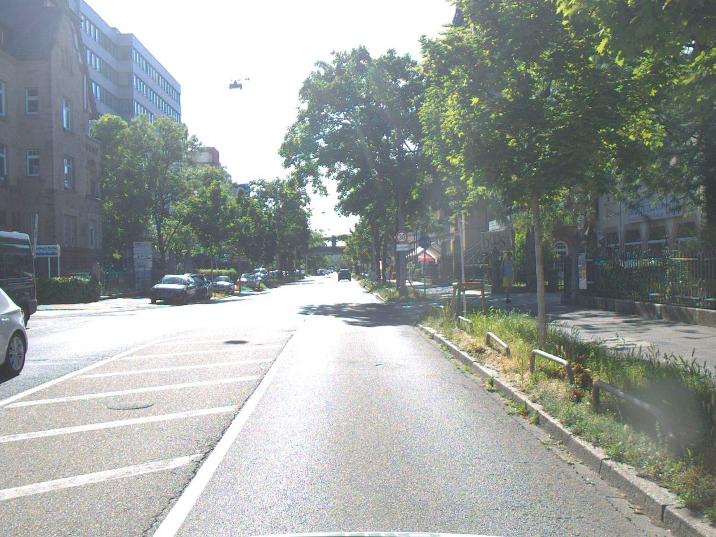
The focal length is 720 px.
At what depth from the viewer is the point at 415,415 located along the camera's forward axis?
7378 mm

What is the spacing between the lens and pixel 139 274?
51031 mm

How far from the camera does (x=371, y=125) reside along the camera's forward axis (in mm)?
32879

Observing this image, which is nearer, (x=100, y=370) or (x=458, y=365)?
(x=100, y=370)

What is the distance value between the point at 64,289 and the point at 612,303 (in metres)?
27.1

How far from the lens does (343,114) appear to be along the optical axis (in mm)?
34085

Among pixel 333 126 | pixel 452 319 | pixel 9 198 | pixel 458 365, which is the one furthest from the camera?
pixel 9 198

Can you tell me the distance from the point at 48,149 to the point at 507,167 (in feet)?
125

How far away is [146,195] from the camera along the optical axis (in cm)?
6002

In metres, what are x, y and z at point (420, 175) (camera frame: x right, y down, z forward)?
(3.23, -4.60, 37.56)

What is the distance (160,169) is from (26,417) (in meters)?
56.8

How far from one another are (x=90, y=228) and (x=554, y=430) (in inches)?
1841

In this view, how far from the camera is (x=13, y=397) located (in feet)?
27.2

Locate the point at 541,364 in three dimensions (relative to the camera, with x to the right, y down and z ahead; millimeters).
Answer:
(2348, 1167, 9293)

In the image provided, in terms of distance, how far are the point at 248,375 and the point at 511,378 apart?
354 cm

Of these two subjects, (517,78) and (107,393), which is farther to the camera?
(517,78)

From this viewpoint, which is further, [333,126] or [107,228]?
[107,228]

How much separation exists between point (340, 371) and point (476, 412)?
10.0ft

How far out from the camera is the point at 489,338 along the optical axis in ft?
40.2

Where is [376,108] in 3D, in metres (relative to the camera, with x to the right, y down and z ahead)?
(0.84, -6.95, 33.02)

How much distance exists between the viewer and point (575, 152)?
28.2 feet

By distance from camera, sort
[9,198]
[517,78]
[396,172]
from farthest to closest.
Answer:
1. [9,198]
2. [396,172]
3. [517,78]

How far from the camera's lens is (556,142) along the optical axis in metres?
9.49
